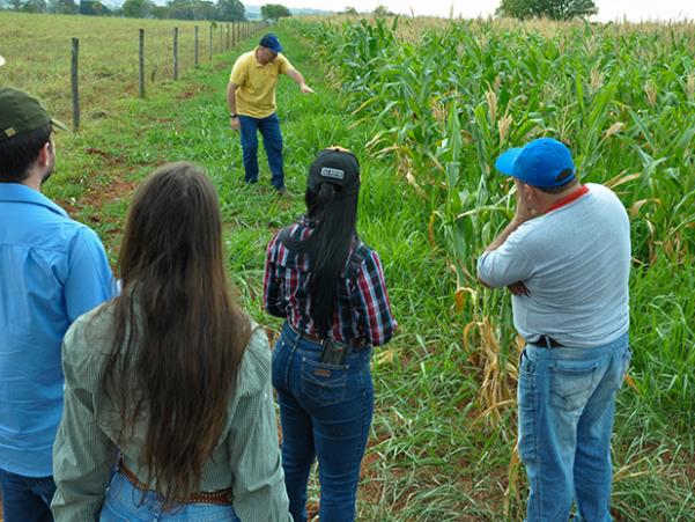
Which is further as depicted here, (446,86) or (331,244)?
(446,86)

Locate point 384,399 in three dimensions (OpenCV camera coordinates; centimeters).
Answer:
(21, 80, 383)

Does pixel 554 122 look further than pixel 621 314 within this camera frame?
Yes

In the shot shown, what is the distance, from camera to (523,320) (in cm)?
260

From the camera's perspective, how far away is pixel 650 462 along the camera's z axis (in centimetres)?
313

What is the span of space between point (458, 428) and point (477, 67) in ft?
16.8

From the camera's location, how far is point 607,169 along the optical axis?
5.38m

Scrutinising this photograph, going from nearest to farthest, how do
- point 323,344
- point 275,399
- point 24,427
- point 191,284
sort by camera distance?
point 191,284, point 24,427, point 323,344, point 275,399

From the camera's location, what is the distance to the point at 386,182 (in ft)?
21.3

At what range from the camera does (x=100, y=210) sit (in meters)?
6.86

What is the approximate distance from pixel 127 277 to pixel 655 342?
314 cm

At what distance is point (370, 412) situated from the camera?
243cm

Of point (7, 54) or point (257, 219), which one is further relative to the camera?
point (7, 54)

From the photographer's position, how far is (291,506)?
2736 millimetres

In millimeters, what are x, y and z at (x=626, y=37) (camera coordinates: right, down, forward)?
(4671, -3741, 10979)

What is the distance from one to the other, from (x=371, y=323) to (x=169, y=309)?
0.92 metres

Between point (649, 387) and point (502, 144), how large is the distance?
62.6 inches

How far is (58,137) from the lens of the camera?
10.0m

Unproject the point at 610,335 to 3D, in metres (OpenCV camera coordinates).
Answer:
(1.01, 0.28, 2.52)

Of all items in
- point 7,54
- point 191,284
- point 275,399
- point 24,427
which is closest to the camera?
point 191,284

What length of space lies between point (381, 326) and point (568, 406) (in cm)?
84

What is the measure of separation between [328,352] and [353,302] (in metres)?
0.20

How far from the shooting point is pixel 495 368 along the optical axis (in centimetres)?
337
